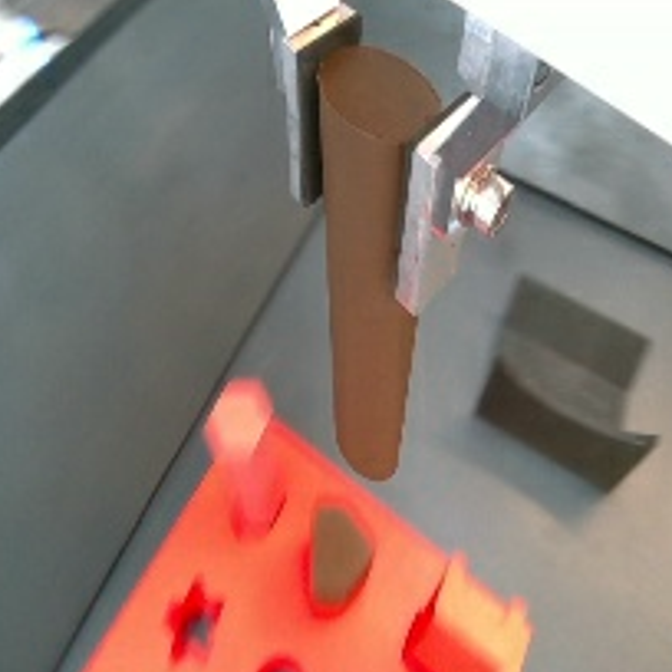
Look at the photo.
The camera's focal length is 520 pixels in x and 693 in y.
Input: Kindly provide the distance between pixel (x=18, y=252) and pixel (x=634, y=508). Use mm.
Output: Approximately 493mm.
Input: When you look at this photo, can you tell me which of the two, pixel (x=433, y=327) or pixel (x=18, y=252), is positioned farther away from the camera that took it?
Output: Pixel (x=433, y=327).
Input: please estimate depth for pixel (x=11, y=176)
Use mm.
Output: Approximately 351mm.
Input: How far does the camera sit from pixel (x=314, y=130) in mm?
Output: Approximately 149mm.
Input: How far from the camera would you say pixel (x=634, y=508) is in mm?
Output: Approximately 421mm.
